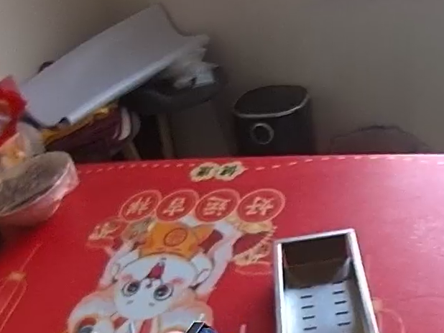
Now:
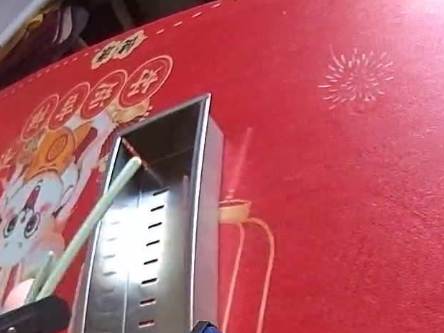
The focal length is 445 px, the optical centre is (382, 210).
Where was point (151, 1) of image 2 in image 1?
[184, 124]
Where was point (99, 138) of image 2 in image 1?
[226, 240]
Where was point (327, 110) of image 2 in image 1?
[420, 252]
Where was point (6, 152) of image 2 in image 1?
[102, 225]
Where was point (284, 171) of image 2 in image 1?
[400, 284]
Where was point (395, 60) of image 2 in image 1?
out of view
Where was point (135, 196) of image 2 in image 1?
[286, 286]
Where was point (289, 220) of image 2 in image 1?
[410, 311]
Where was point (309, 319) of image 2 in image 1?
out of view
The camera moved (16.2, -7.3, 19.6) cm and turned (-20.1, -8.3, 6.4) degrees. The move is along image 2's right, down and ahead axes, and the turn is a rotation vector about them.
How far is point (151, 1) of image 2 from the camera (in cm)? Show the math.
Match in image 1: (184, 124)
Lens distortion: too large to triangulate
Depth ≈ 110.0 cm
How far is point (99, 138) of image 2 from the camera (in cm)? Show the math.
Match in image 1: (226, 240)
Lens distortion: too large to triangulate
Depth ≈ 39.1 cm
